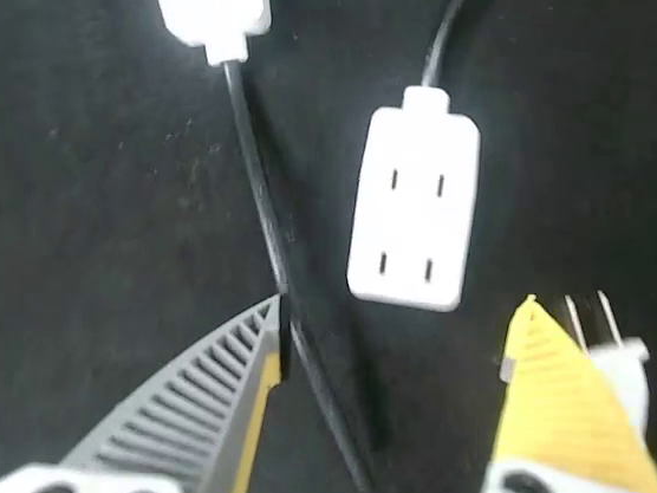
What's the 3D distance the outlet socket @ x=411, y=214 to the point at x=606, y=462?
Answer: 0.069 m.
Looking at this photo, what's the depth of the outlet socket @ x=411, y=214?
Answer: 0.131 m.
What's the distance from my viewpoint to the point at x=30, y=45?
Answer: 0.150 m.
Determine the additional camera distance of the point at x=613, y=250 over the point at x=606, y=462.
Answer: 0.075 m.
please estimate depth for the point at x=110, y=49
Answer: 0.149 m.
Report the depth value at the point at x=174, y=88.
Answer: 0.149 m.
